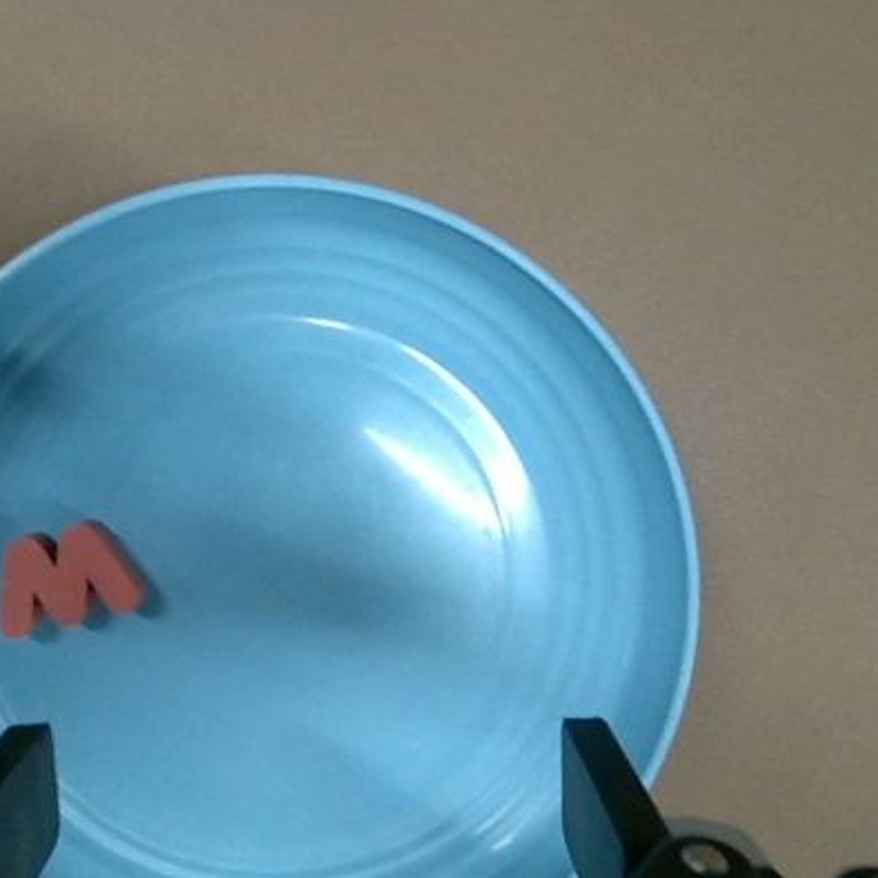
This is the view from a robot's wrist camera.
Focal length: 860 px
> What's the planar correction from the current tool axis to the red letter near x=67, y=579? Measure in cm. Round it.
Left 6 centimetres; up 2 centimetres.
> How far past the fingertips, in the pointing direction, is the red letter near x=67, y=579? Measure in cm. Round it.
Around 5 centimetres.
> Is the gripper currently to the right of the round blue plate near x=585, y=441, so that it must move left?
No.
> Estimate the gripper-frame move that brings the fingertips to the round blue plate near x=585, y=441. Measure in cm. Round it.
Right 7 centimetres; up 5 centimetres; forward 5 centimetres.
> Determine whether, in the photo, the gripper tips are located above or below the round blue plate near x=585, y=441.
Below.
